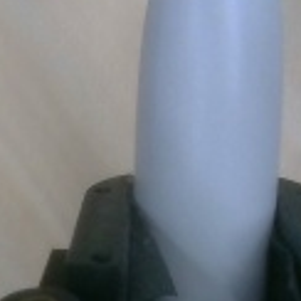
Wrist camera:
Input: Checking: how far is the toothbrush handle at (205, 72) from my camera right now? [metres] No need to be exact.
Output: 0.08 m, roughly.
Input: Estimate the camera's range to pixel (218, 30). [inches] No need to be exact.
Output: 3 in from the camera.
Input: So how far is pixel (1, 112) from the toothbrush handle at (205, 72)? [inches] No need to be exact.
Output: My estimate is 4 in.
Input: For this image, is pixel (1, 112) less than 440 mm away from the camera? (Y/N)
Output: Y.
